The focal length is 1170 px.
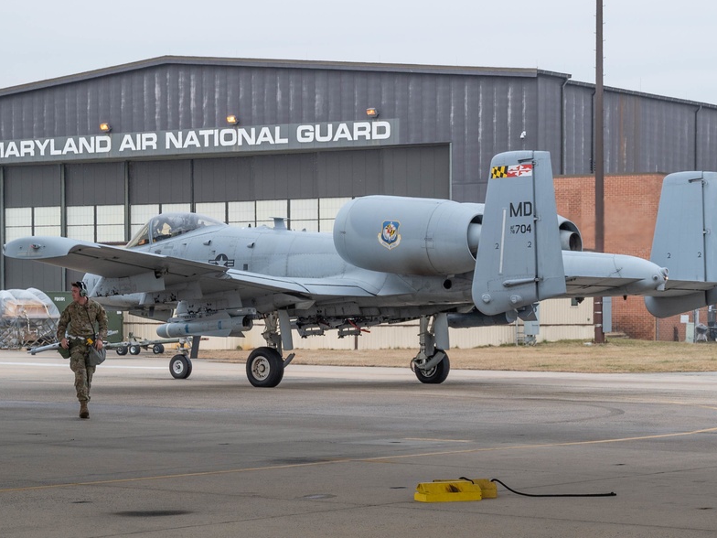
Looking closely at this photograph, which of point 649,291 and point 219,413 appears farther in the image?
point 649,291

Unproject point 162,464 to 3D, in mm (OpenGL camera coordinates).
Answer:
(-1982, -1973, -11783)

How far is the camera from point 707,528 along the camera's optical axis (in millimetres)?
7901

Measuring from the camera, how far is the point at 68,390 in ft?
79.4

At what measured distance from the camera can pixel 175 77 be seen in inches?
2545

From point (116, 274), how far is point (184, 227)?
366 cm

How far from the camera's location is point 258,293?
2405cm

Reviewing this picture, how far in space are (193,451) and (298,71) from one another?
5056 cm

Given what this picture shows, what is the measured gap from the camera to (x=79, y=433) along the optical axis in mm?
15031

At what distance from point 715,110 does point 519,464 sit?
63.3 m

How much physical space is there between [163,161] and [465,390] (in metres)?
45.8

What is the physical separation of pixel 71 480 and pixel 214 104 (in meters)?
54.6

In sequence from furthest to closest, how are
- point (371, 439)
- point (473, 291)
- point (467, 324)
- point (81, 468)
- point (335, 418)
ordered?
point (467, 324) → point (473, 291) → point (335, 418) → point (371, 439) → point (81, 468)

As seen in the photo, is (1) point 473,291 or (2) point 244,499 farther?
(1) point 473,291

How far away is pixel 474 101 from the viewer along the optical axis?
5857cm

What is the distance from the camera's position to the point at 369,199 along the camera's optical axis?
77.6ft

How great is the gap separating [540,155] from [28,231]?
176 feet

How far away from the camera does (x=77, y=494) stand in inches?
380

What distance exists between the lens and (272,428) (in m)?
15.8

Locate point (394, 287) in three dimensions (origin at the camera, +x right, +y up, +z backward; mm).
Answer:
(731, -380, -23736)

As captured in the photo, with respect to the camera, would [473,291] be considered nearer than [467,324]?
Yes

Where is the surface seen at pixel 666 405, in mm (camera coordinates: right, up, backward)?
(5081, -2258, -19431)

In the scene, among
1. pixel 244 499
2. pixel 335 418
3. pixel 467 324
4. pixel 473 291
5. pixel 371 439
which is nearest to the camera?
pixel 244 499
